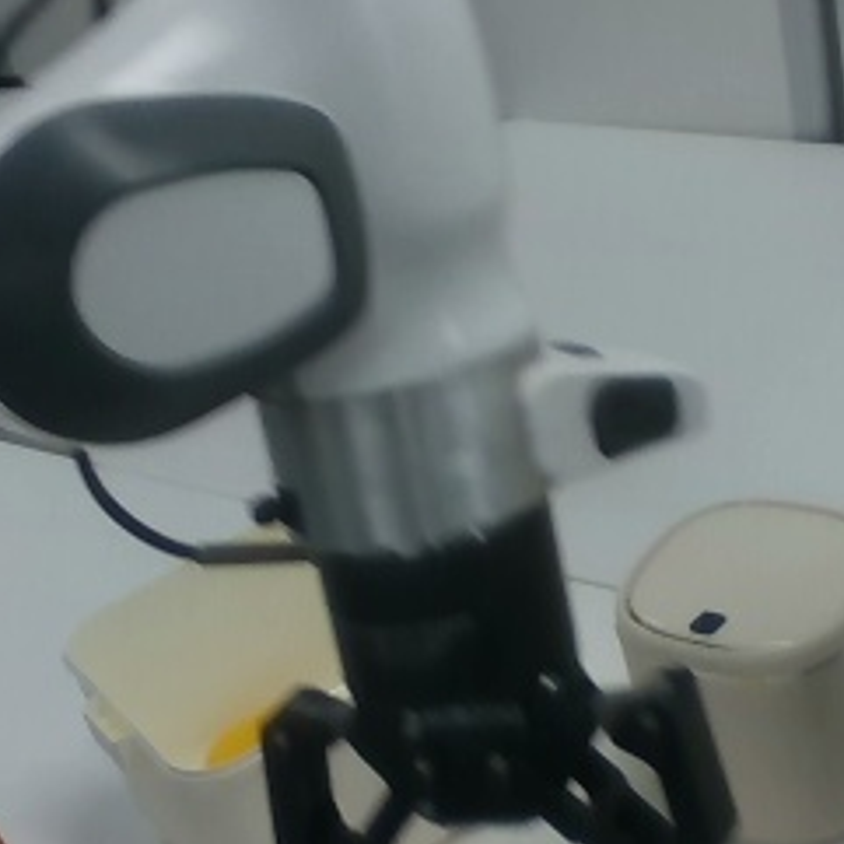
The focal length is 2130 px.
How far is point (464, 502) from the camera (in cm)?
59.8
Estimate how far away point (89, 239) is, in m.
0.514
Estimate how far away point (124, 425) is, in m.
0.540
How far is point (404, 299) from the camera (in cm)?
58.1
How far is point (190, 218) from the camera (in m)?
0.525
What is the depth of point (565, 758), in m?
0.646
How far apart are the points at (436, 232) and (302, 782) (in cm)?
19.8
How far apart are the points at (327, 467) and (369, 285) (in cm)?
5.6
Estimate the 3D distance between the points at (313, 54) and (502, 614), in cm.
17.0
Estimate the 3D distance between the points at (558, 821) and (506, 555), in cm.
9.0
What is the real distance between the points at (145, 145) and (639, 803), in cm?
26.8
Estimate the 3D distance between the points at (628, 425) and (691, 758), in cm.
10.1
